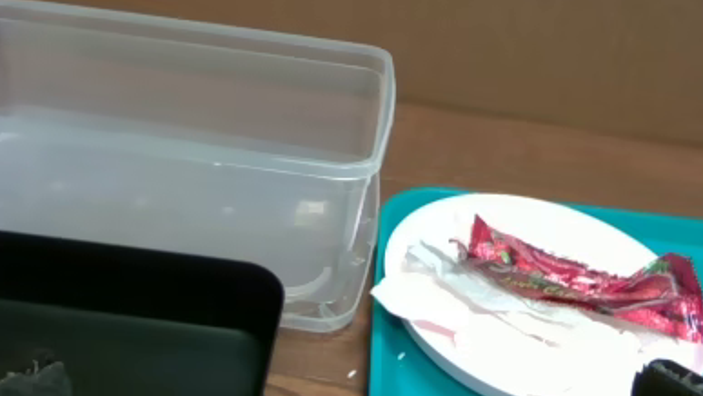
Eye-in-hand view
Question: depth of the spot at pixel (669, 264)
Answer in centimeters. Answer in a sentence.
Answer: From where the picture was taken, the spot at pixel (669, 264) is about 31.5 cm away.

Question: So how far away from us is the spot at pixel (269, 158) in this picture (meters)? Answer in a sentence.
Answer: The depth of the spot at pixel (269, 158) is 0.277 m.

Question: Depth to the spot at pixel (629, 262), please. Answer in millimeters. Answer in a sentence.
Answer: Seen from the camera, the spot at pixel (629, 262) lies at a depth of 385 mm.

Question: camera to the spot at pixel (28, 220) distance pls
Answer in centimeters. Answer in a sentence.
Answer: Along the camera's viewing axis, the spot at pixel (28, 220) is 32.7 cm out.

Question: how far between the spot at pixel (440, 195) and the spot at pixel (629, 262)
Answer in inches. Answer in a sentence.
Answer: A string stretched from the spot at pixel (440, 195) to the spot at pixel (629, 262) would measure 5.3 in.

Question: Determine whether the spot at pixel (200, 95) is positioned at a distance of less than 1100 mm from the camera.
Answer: yes

